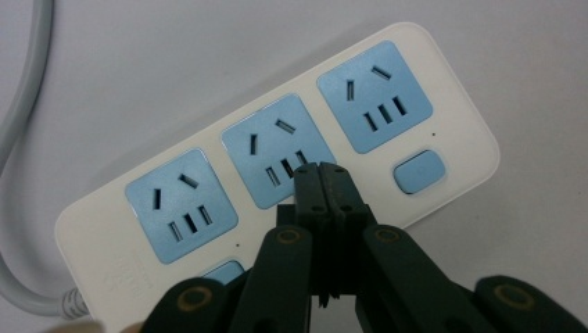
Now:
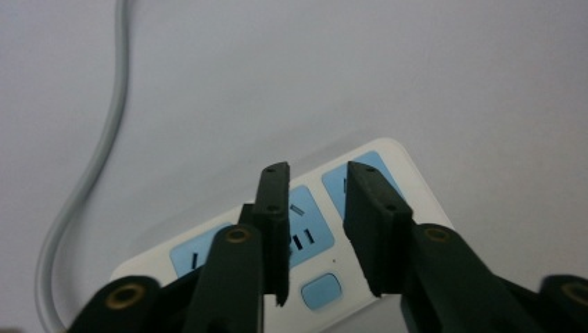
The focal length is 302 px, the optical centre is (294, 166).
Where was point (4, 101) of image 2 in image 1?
out of view
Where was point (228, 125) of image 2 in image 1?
[193, 25]
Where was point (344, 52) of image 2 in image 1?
out of view
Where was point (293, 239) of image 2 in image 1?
[282, 164]
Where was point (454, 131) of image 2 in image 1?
[494, 16]
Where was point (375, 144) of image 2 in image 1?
[390, 32]
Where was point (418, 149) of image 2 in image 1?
[444, 43]
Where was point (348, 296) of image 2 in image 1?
hidden
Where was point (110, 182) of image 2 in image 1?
[52, 109]
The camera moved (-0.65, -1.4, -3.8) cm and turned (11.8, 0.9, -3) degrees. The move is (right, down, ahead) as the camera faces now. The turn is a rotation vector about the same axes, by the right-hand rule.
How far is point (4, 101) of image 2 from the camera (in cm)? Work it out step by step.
In image 1: out of view, so can't triangulate
Depth by eye: about 20.1 cm
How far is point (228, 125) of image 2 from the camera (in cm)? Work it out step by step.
In image 1: (193, 25)
Lens distortion: small
Corrected for the turn = (193, 25) rotated by (-11.8, -0.9, 3) degrees = (201, 90)
Parallax in y = 90 - 125 = -35 px
Pixels from centre = 90 - 166 = -76 px
Depth = (focal length * move down - pixels from centre * move ahead) / parallax = (302 * (-1.4) - (-76) * (-3.8)) / (-35) = (-422.8 - 288.8) / (-35) = -711.6 / (-35) = 20.3 cm
